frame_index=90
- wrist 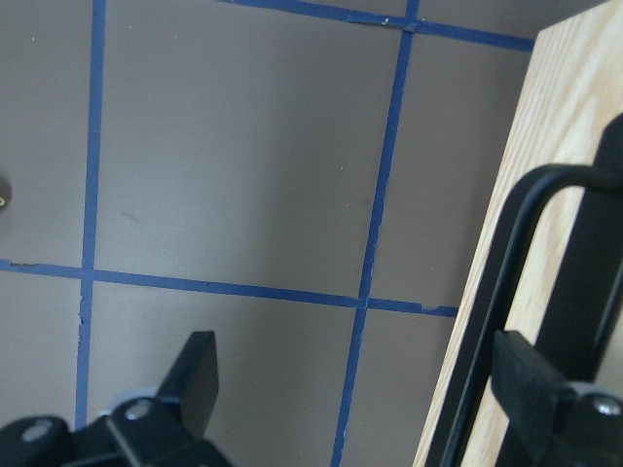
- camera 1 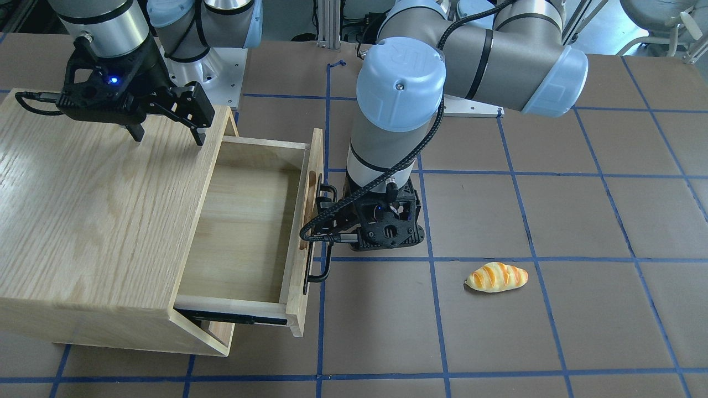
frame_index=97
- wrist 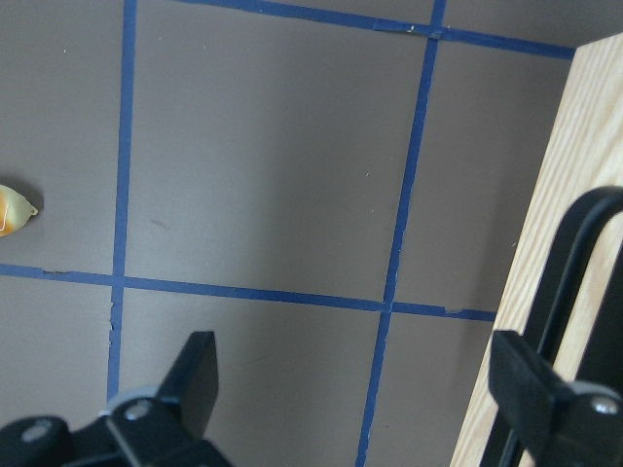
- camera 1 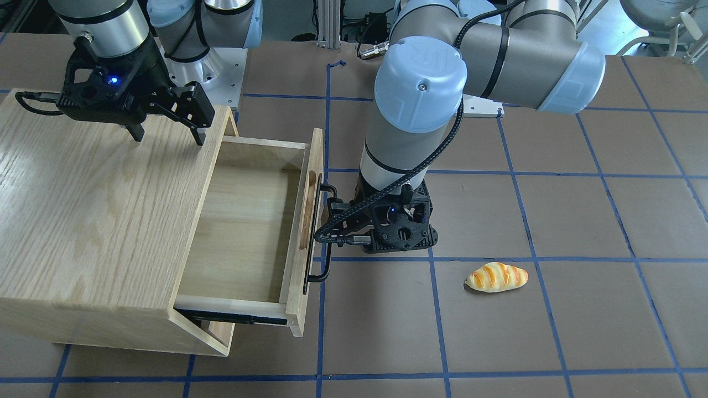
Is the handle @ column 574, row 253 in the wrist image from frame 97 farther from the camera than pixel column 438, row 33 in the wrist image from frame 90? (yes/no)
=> No
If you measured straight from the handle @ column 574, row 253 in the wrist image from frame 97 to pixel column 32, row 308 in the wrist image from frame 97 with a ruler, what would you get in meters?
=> 0.421 m
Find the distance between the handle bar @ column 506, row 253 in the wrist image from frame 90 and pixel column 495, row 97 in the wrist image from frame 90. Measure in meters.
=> 0.288 m
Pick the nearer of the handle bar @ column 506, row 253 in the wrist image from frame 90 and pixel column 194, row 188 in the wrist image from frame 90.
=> The handle bar @ column 506, row 253 in the wrist image from frame 90
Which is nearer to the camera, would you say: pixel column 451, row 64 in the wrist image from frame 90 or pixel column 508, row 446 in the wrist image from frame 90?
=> Pixel column 508, row 446 in the wrist image from frame 90
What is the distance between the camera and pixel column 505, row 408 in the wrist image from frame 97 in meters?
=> 0.133 m
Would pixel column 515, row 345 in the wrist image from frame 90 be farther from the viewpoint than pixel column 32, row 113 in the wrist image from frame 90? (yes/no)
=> No
